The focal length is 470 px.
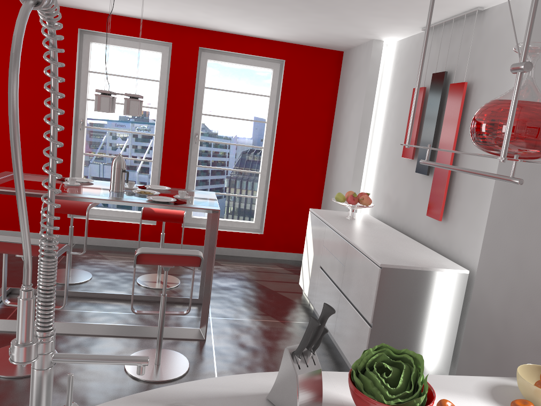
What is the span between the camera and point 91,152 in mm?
5497

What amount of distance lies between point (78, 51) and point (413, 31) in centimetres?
355

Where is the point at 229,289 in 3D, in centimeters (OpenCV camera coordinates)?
(-40, 85, 468)

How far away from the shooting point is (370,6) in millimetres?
3552

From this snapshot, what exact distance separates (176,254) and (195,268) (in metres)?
2.48

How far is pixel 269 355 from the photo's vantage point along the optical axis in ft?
11.3

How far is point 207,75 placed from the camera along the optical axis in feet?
18.2

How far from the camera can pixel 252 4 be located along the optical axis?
13.0 ft

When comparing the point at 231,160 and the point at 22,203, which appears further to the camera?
the point at 231,160

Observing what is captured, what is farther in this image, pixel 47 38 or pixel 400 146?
pixel 400 146

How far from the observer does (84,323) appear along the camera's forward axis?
3.46m

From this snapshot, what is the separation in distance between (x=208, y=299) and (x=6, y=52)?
12.0 ft

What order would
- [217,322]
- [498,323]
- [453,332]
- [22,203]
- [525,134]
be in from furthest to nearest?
[217,322] → [453,332] → [498,323] → [525,134] → [22,203]

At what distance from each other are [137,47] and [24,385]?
12.6ft

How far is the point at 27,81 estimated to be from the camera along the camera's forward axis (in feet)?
16.9

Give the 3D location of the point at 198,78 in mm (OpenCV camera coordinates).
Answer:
(-841, -1458, 5547)

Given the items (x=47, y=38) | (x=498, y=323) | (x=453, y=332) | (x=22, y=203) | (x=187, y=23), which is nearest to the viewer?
(x=22, y=203)

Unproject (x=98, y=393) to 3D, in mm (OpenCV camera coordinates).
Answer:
(-989, 1095, 2728)

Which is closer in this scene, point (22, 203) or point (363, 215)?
point (22, 203)

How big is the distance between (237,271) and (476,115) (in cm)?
432

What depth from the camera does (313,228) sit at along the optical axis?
4475mm

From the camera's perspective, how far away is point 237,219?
5920mm

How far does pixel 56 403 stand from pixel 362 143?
3.57 meters
